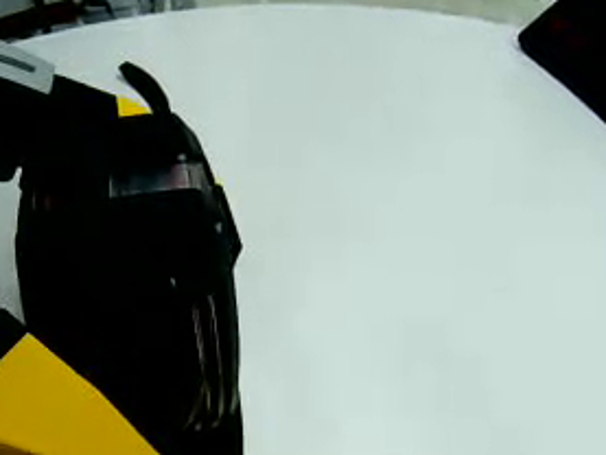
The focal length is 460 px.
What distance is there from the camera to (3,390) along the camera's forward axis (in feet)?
0.20

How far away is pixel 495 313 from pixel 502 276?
23 millimetres

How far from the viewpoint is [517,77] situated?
15.09 inches

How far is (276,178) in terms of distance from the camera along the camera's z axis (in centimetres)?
22.6

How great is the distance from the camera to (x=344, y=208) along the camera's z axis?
217 mm

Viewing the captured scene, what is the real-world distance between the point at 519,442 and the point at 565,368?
46 mm

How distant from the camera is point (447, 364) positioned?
0.17 metres

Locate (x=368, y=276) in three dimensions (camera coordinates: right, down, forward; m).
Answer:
(0.028, 0.020, 0.191)

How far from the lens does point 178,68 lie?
30.2 centimetres

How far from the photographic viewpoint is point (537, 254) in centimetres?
21.9

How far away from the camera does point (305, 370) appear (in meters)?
0.16

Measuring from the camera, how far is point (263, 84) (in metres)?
0.29

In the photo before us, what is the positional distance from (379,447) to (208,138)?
17.4 centimetres

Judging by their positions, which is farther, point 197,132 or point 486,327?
point 197,132

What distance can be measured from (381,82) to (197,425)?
28.1 cm

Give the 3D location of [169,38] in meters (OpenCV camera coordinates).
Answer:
(-0.099, -0.156, 0.343)

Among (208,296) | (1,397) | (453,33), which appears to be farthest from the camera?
(453,33)

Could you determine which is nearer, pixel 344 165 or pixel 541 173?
pixel 344 165

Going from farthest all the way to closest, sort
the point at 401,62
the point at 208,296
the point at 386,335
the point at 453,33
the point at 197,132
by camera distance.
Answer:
the point at 453,33, the point at 401,62, the point at 197,132, the point at 386,335, the point at 208,296

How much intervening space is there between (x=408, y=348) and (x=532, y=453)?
0.218 feet

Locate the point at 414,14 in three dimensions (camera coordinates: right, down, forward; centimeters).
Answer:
(13.3, -22.8, 45.9)

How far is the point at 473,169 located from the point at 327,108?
9.5 cm

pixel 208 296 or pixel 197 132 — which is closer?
pixel 208 296
